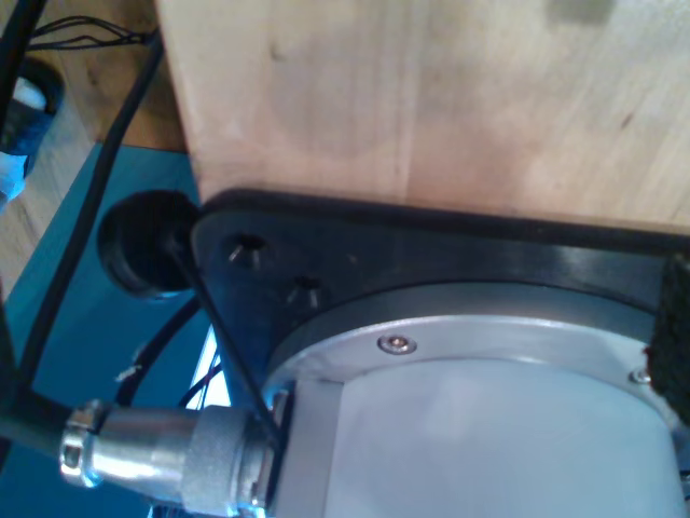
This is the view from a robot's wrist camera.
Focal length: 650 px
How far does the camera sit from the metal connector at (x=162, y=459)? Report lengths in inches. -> approx. 5.6 in
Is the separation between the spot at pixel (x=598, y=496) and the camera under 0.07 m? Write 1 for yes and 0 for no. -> 0
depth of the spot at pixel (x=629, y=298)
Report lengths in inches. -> approx. 4.9 in
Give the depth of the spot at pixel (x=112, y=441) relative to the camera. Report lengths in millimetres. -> approx. 145 mm
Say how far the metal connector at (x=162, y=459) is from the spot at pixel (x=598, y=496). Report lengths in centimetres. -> approx. 8.8 cm
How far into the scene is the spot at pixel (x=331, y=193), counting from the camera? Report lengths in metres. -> approx. 0.122 m
